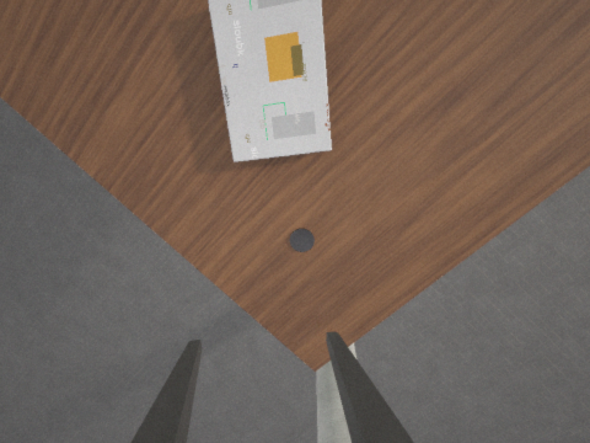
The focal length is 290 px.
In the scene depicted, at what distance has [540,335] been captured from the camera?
113.1 centimetres

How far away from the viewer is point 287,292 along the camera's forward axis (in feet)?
0.86

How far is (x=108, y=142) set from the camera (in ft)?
0.76

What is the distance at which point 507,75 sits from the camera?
0.21 meters

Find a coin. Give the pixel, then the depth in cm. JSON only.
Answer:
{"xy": [301, 240], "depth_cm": 24.4}

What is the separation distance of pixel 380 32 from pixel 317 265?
0.17m

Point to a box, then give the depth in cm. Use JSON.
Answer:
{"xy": [272, 76], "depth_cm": 19.3}

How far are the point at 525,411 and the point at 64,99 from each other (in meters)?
1.69

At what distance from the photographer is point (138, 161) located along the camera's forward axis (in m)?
0.23

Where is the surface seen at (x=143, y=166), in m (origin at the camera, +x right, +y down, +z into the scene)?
(-0.128, -0.045, 0.235)

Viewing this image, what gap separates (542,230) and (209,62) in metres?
1.19

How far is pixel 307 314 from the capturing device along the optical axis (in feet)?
0.87

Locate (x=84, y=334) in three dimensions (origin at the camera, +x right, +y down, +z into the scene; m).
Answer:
(-0.957, 0.508, 1.244)

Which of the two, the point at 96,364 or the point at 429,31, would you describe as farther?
the point at 96,364

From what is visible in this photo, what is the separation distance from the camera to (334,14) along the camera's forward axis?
0.659 ft

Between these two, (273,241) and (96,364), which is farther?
(96,364)

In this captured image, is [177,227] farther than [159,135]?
Yes

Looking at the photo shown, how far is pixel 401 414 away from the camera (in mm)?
1265

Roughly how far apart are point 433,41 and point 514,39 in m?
0.05
